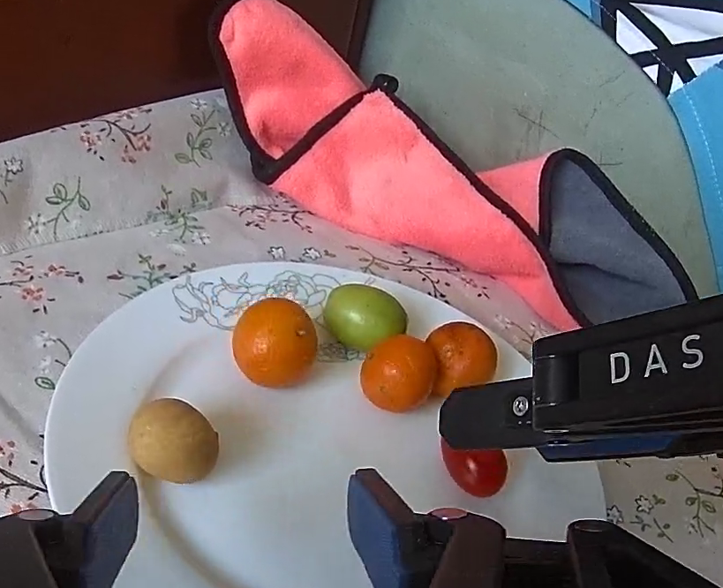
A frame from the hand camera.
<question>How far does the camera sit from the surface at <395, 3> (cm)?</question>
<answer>43.2</answer>
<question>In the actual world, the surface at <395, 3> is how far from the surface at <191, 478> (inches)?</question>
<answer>14.2</answer>
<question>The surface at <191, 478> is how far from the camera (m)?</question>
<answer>0.199</answer>
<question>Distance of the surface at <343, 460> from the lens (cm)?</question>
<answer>23.3</answer>
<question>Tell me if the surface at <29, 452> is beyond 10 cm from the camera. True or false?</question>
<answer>true</answer>
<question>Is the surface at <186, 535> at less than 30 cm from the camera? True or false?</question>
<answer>true</answer>
